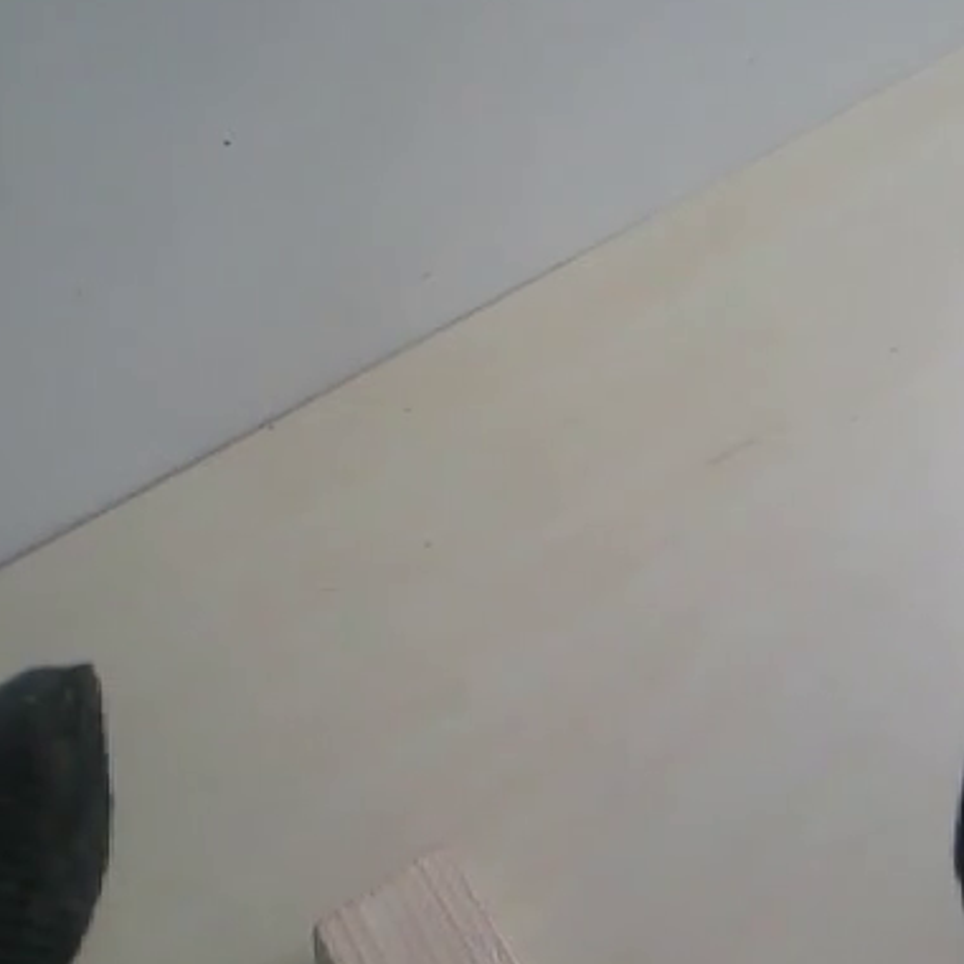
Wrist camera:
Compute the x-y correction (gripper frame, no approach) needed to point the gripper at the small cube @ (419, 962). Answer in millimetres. Left: 38 millimetres / down: 217 millimetres.
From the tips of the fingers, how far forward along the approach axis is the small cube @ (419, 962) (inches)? 8.1 inches.
